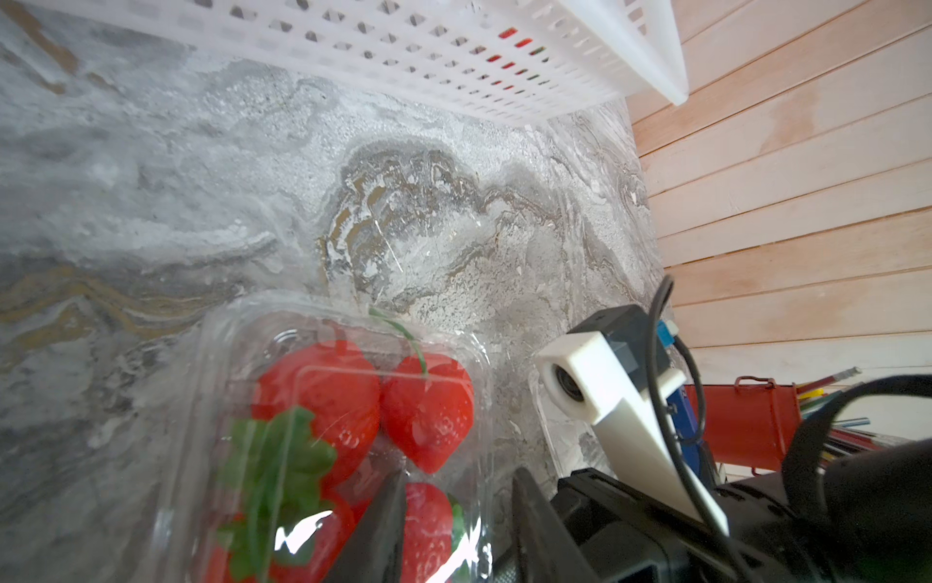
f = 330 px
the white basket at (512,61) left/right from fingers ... right by 23 mm
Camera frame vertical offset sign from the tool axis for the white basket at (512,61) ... up
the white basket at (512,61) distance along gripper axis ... 104 mm
